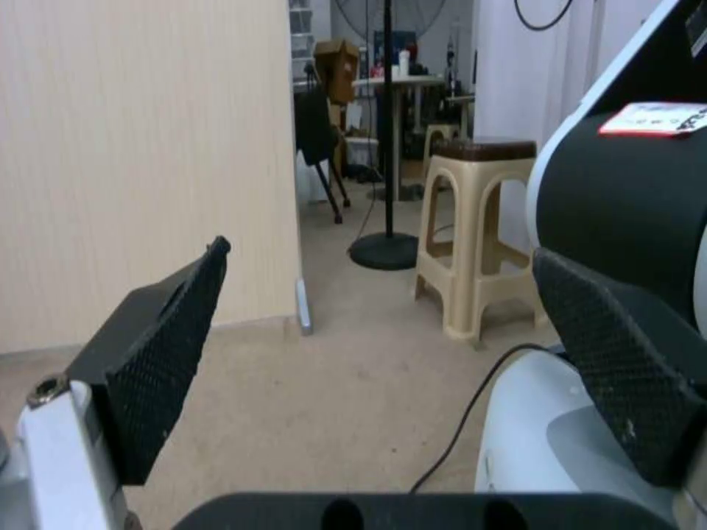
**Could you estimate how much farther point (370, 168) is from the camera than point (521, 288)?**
2214 mm

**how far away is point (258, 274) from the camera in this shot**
1191 mm

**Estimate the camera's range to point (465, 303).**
1094 mm

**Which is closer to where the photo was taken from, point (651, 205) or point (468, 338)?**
Point (651, 205)

